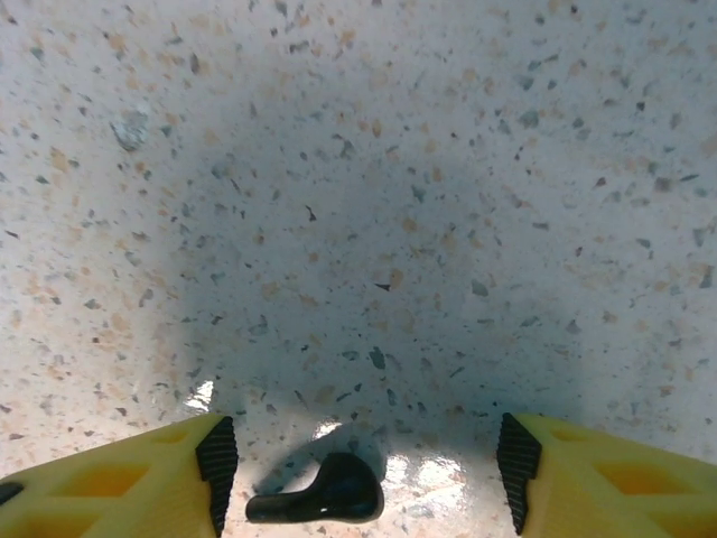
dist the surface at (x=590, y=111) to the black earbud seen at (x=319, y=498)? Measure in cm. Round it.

Looks like 10 centimetres.

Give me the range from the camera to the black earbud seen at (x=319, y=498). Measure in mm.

92 millimetres, roughly.

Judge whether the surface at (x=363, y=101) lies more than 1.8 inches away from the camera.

Yes

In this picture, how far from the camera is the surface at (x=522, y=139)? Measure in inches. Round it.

That's 3 inches.

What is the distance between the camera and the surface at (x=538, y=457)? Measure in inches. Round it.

Maybe 3 inches.

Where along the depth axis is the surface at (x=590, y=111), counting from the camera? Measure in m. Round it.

About 0.08 metres.

